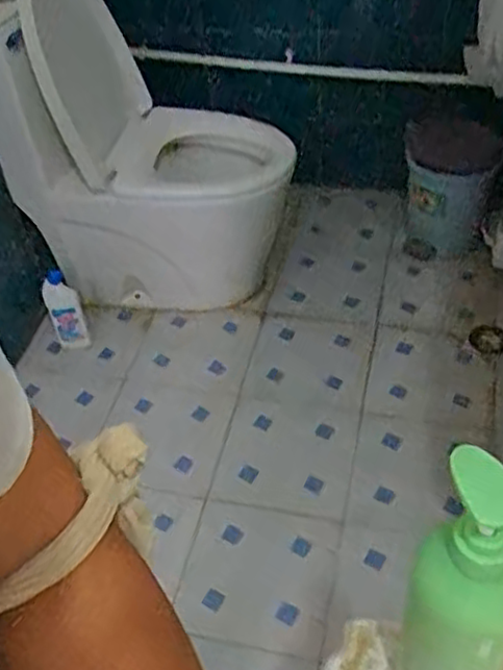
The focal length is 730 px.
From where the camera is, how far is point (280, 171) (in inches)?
77.22

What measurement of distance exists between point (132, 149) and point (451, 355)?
0.968 meters

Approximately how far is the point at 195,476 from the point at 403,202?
93.1cm

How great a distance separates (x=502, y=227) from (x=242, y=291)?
0.682m

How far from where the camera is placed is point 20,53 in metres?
1.572

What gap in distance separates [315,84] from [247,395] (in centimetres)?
92.1

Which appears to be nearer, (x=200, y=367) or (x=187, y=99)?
(x=200, y=367)

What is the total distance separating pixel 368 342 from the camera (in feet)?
6.082

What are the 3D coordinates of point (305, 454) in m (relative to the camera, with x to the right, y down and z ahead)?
(0.124, 0.274, 1.667)

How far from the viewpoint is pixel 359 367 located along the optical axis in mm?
1802

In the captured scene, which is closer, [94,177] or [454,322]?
[94,177]

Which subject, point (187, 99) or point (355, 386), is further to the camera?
point (187, 99)

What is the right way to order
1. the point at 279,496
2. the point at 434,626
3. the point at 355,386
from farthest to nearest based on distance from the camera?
the point at 355,386
the point at 279,496
the point at 434,626

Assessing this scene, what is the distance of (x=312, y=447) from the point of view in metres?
1.691

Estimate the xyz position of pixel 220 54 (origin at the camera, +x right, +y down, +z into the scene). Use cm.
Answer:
(-8.6, -76.6, 205.6)

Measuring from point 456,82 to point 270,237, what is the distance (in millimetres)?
592

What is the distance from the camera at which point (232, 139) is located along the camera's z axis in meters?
1.978

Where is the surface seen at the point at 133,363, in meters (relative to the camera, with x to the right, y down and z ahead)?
(-0.307, 0.074, 1.912)

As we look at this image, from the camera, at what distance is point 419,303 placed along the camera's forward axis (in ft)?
6.878

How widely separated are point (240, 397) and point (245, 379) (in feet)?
0.165

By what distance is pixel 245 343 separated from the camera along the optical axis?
74.68 inches

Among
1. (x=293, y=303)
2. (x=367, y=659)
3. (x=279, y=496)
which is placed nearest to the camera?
(x=367, y=659)

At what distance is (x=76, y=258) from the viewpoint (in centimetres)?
193.2
